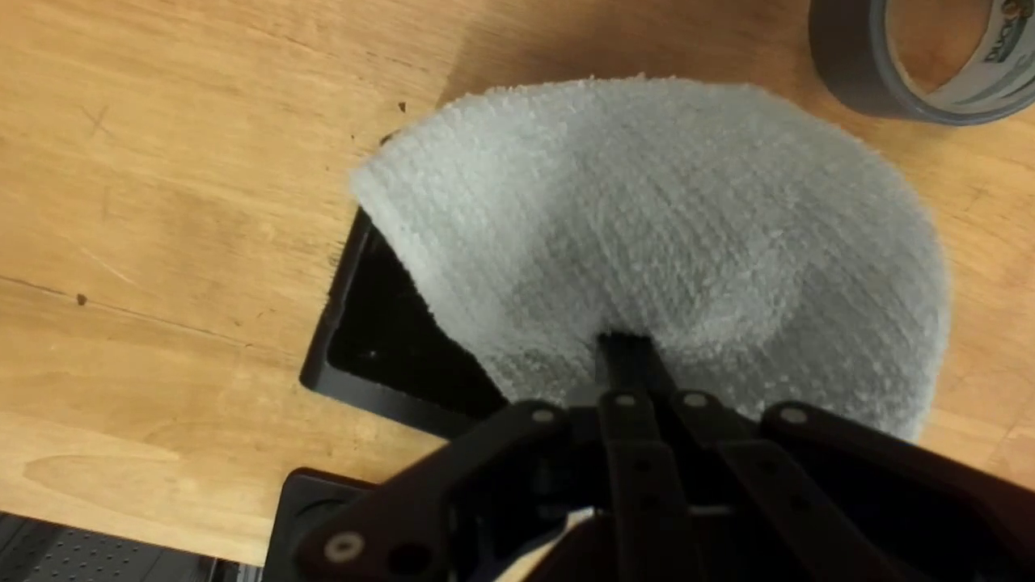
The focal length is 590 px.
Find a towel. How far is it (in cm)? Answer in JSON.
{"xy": [659, 208], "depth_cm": 15.6}
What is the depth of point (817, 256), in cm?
15.3
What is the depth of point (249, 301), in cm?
30.8
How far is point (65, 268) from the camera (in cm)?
30.0
